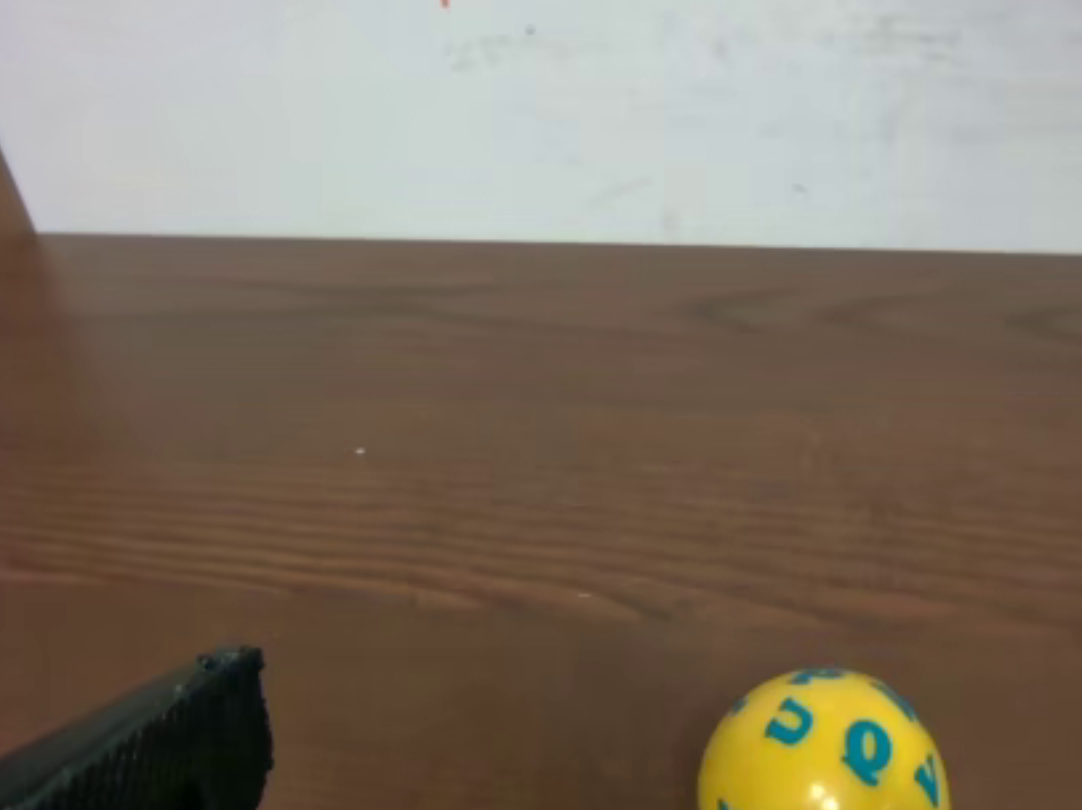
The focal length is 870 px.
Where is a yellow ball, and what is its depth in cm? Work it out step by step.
Location: (819, 771)
Edges: (702, 767), (942, 767)
Size in the image = 942 - 702 = 240 px
Physical size ≈ 6.0 cm
Distance = focal length · physical size / size in the image = 870 · 6.0 / 240 = 21.8 cm
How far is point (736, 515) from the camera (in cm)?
37.6
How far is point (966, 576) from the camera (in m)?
0.341
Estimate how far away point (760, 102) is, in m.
0.555
